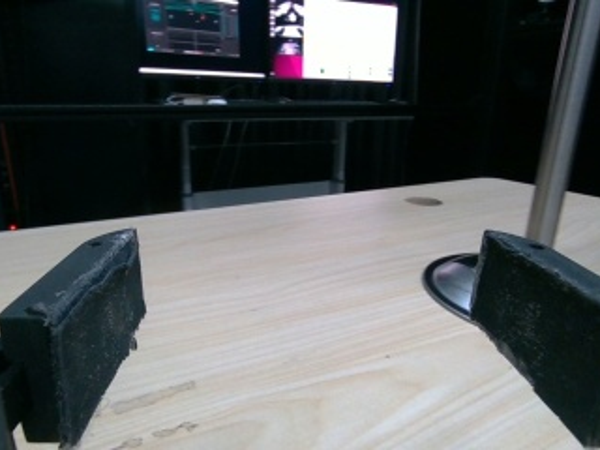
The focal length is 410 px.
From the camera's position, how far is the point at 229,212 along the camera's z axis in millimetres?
480

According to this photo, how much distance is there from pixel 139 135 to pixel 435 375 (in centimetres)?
136.2

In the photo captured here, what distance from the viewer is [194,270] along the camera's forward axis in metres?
0.323

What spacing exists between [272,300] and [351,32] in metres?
1.285

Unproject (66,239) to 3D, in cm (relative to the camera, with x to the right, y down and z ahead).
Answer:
(-23.0, 1.4, 38.3)

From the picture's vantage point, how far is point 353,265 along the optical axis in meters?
0.346

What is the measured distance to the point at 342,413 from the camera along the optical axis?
0.184 metres

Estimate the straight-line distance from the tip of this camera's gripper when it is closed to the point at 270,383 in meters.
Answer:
0.114

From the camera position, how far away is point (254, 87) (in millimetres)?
1324

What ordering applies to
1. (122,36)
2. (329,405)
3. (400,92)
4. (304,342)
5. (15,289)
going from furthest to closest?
(400,92) → (122,36) → (15,289) → (304,342) → (329,405)

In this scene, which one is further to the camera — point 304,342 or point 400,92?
point 400,92

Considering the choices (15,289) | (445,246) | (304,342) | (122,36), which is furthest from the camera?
(122,36)

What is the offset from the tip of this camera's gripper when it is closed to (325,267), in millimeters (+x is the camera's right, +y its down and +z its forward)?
(18, 29, 228)

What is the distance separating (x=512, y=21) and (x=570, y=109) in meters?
1.198

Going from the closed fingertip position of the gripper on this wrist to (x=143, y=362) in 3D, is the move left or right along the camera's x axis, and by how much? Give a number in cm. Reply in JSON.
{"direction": "left", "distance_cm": 8.5}

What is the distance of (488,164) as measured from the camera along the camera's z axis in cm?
132.6

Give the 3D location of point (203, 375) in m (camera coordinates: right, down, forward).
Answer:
(-0.049, 0.077, 0.202)

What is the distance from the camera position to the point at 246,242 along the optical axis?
0.390 meters

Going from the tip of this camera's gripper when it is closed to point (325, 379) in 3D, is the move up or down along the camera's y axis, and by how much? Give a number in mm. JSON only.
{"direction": "down", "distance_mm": 71}

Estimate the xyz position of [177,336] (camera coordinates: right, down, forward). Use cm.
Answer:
(-7.3, 6.6, 23.5)

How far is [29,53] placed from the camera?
1092mm

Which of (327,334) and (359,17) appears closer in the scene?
(327,334)

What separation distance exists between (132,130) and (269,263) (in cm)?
119.8

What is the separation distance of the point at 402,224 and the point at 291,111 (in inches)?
28.54

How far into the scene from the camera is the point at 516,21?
1238 millimetres

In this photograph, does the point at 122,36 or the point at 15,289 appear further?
the point at 122,36

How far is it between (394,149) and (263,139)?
52.8cm
